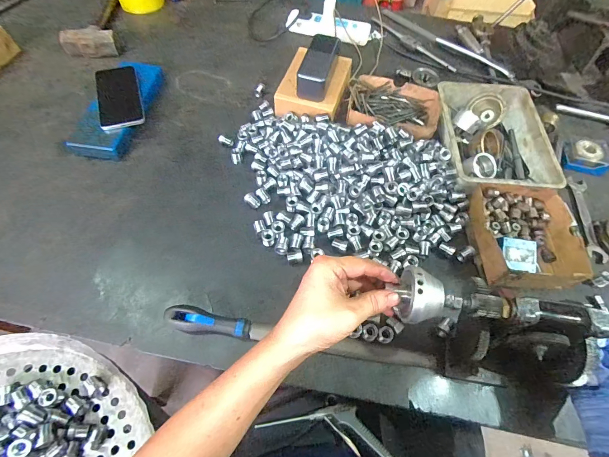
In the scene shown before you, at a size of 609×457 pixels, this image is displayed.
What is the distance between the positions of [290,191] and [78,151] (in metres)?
0.390

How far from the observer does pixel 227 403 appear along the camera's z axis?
266 mm

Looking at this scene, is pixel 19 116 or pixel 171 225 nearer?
pixel 171 225

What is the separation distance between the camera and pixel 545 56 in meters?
0.767

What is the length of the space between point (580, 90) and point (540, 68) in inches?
4.09

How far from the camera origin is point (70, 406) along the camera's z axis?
16.33 inches

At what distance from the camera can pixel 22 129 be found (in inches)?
24.11

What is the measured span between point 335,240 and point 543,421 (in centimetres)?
35.5

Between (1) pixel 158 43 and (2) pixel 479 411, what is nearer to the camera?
(2) pixel 479 411

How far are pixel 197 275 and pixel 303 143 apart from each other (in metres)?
0.286

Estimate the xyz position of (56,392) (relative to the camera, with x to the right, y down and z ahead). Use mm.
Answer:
(-334, 221, 425)

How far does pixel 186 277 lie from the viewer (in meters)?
0.469

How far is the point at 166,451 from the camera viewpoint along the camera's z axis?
252 mm

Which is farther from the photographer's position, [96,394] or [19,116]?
[19,116]

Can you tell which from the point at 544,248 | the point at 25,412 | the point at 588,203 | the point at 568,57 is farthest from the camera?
the point at 568,57

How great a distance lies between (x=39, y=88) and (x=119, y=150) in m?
0.303

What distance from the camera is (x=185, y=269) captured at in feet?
1.561

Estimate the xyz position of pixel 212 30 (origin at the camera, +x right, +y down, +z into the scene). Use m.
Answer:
(-0.236, -0.510, 0.815)

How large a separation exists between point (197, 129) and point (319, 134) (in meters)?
0.249

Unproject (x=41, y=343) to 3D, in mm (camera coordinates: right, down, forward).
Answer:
(-368, 161, 442)

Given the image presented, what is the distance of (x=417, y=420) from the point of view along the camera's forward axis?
49.8 cm

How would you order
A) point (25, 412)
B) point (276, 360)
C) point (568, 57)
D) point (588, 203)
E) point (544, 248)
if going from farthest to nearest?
point (568, 57), point (588, 203), point (544, 248), point (25, 412), point (276, 360)

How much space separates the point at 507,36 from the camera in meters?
0.865
